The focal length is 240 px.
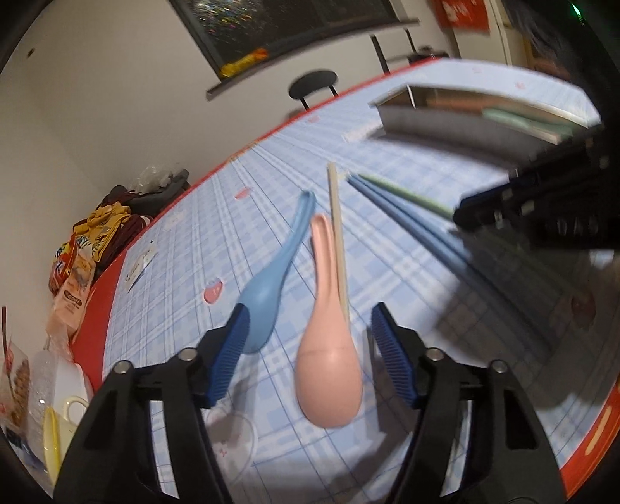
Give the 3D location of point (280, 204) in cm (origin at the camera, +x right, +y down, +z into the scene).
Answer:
(-3.2, -4.9, 25.7)

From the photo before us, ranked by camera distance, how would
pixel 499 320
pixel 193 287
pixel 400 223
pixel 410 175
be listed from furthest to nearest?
pixel 193 287 > pixel 410 175 > pixel 400 223 > pixel 499 320

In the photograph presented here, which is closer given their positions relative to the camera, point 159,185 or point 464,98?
point 464,98

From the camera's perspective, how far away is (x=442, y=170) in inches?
7.35

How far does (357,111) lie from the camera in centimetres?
36.7

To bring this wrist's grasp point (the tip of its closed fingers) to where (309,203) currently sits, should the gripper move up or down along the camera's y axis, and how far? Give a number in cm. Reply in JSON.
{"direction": "up", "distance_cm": 7.8}

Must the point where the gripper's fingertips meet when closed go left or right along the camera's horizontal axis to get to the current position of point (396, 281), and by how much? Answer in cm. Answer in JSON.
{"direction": "right", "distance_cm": 5.4}

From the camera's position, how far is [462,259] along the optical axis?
0.128 metres

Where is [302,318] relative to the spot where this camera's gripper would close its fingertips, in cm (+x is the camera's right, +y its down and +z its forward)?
(-0.5, 1.1, 2.2)

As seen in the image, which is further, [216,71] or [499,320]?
[216,71]

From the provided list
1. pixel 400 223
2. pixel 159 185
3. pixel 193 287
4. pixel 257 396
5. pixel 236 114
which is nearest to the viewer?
pixel 257 396

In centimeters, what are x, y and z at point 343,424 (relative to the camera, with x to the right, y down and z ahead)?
(1.7, 9.0, 9.7)

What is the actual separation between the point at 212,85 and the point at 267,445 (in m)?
1.277

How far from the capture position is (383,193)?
0.653 ft

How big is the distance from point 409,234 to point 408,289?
0.044 m

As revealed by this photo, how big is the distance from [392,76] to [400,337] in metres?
0.642

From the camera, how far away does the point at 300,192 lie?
0.255 metres

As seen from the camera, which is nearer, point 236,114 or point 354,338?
point 354,338

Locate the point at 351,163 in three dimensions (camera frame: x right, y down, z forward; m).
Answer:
(0.046, -0.096, 0.254)

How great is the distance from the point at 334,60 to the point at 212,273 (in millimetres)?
1376

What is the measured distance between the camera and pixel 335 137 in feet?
1.055

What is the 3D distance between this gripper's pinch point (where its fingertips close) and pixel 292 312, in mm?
32

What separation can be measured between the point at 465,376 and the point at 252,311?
0.429 feet

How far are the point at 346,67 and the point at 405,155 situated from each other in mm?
1293

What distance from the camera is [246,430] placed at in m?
0.112

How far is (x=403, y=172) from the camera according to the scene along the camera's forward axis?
20.7 cm

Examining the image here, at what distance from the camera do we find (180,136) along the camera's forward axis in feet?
3.123
